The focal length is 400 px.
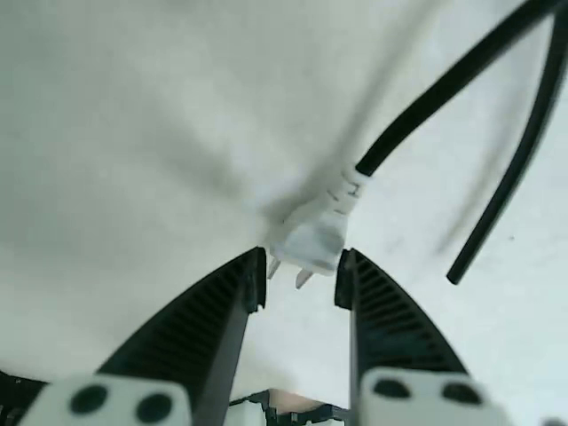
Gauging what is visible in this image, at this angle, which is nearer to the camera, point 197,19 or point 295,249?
point 197,19

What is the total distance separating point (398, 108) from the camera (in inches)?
4.12

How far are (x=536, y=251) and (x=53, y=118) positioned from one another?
15.8cm

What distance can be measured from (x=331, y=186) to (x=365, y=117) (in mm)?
24

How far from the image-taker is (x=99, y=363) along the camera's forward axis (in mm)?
204

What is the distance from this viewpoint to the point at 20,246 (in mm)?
145

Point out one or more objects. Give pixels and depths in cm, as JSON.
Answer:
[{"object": "white two-prong plug", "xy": [311, 238], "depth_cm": 12.6}]

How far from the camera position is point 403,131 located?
0.102 meters

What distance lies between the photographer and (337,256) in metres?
0.131

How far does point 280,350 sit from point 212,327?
106 millimetres

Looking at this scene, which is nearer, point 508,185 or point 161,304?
point 508,185

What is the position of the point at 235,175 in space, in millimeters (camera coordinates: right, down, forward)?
(-17, -12, 121)

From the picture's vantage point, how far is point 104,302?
16.8 cm

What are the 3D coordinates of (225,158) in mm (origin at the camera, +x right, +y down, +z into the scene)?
(-19, -16, 117)

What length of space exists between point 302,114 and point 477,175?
0.182 feet

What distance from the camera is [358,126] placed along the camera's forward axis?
0.108 m

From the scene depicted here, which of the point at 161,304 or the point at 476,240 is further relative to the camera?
the point at 161,304

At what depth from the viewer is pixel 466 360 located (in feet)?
0.641
